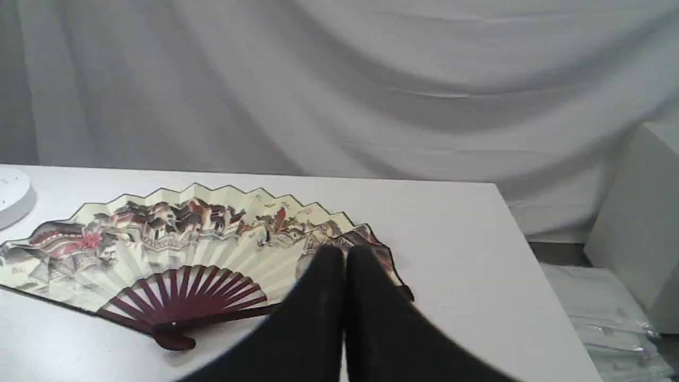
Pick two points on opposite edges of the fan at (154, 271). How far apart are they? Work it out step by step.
True size ≈ 47.2 cm
Endpoints: (24, 292), (374, 237)
Size in pixels = √((374 − 24)² + (292 − 237)²) = 354 px
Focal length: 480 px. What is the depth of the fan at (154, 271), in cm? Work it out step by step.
Distance = focal length × true size ÷ size in pixels = 480 × 47.2 ÷ 354 = 64.0 cm
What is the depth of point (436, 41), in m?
1.459
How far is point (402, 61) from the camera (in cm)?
148.6
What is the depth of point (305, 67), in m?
1.492
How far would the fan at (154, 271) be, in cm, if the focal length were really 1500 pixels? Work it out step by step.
Distance = focal length × true size ÷ size in pixels = 1500 × 47.2 ÷ 354 = 200.0 cm
